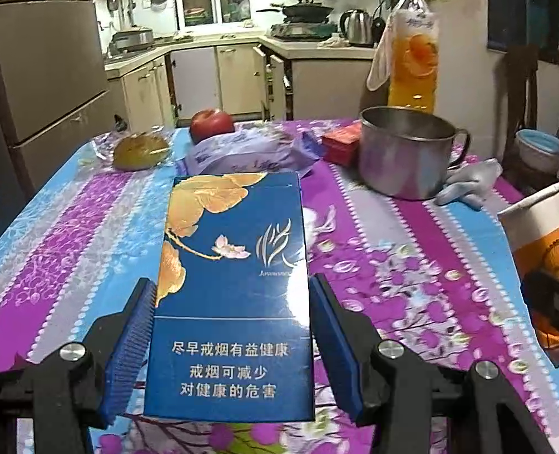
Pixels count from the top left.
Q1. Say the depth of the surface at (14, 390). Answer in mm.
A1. It's about 57 mm away.

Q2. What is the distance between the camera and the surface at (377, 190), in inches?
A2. Estimated at 17.4 in.

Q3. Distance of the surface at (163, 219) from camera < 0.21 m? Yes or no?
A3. no

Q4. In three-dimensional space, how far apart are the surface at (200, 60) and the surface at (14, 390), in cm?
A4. I get 301.7 cm.

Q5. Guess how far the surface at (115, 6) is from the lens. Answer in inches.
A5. That's 92.9 in.

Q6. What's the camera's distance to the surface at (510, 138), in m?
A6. Its depth is about 1.329 m.

